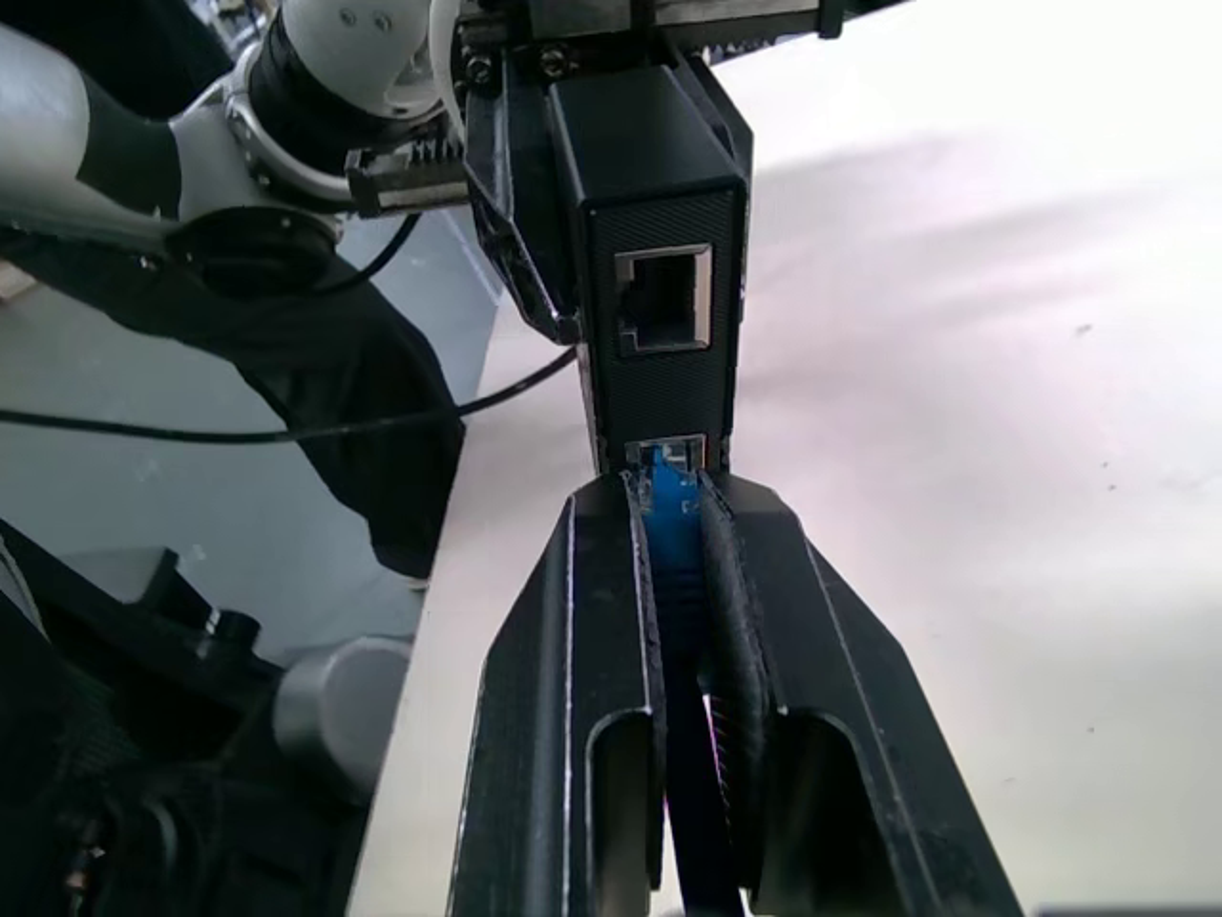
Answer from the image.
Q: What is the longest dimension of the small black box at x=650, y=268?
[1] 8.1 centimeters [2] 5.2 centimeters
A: [2] 5.2 centimeters
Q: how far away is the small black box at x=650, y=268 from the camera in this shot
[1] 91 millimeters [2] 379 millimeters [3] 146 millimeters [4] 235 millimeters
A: [1] 91 millimeters
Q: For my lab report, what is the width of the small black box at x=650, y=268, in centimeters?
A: 2.0 centimeters
